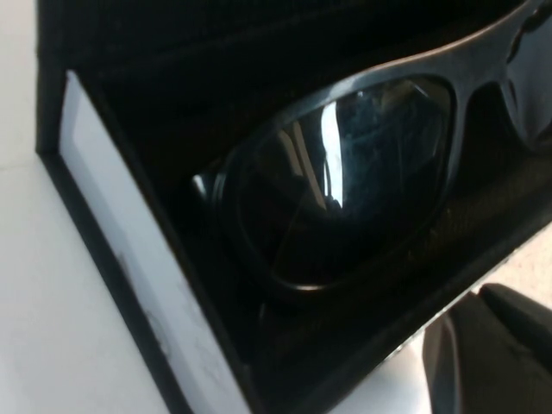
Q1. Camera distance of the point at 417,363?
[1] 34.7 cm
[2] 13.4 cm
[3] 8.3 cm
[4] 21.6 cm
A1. 2

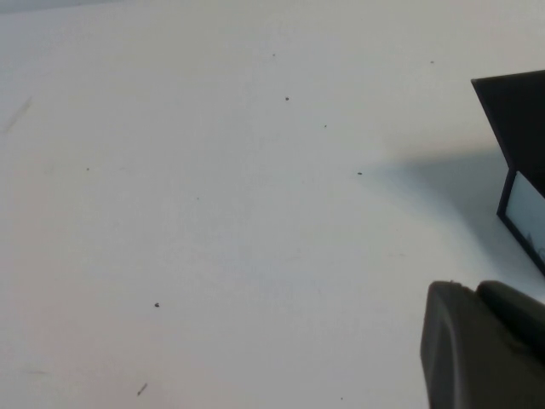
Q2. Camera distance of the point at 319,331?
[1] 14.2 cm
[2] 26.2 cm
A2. 2

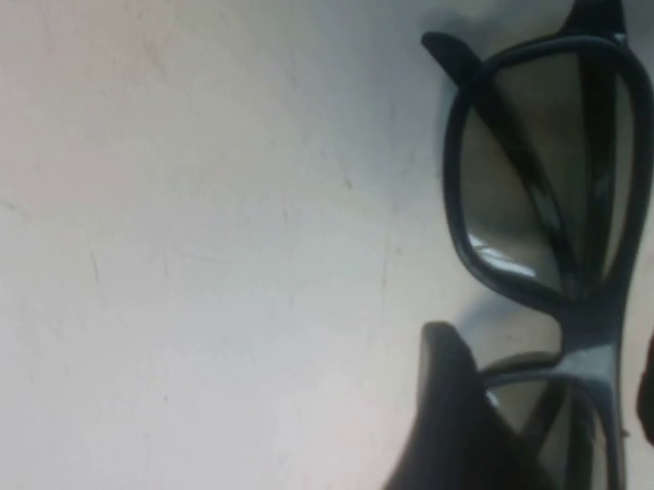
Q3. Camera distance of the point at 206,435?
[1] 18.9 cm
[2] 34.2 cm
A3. 1

